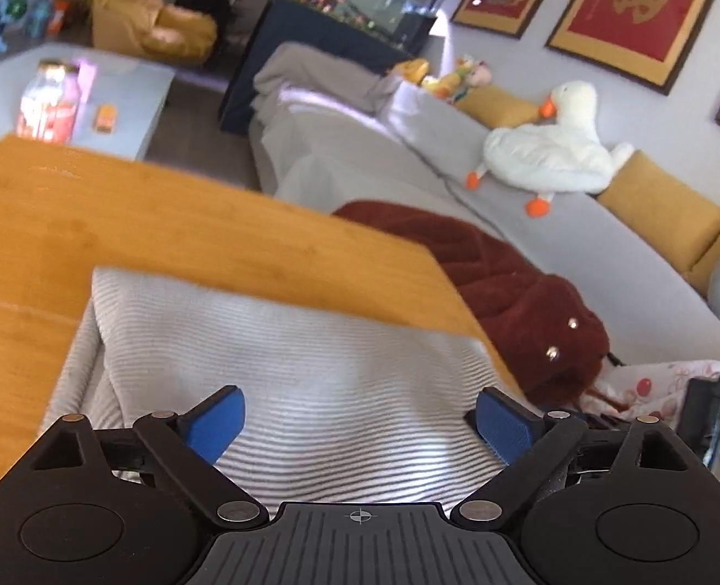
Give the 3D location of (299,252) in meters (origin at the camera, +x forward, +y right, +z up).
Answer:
(0.416, -0.062, 0.041)

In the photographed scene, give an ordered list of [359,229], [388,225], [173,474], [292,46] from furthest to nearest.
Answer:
1. [292,46]
2. [388,225]
3. [359,229]
4. [173,474]

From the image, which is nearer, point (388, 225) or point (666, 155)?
point (388, 225)

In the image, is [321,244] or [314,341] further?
[321,244]

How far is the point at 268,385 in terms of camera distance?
8.18 inches

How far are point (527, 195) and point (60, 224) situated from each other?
1248mm

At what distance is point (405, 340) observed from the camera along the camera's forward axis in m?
0.30

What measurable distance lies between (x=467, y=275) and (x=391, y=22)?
7.558ft

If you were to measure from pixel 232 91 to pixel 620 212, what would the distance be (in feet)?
6.84

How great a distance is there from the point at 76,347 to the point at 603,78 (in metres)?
1.76

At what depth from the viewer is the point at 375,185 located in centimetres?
104.8

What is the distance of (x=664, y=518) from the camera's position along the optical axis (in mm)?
45

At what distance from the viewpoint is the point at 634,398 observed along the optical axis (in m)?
0.52

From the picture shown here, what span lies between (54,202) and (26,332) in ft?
0.51

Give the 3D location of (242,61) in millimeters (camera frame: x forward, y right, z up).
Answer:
(2090, -694, 1367)

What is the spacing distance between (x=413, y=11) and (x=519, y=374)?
8.440ft

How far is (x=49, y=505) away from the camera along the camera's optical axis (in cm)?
4.8

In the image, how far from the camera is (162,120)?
76.37 inches

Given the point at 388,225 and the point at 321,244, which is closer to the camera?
the point at 321,244

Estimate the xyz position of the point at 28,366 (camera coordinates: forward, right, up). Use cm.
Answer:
(17.1, -18.4, -4.1)

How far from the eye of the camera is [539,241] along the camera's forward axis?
1.15 metres

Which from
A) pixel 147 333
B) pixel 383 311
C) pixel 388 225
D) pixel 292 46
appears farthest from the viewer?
pixel 292 46

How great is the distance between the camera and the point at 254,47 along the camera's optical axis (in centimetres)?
196.3
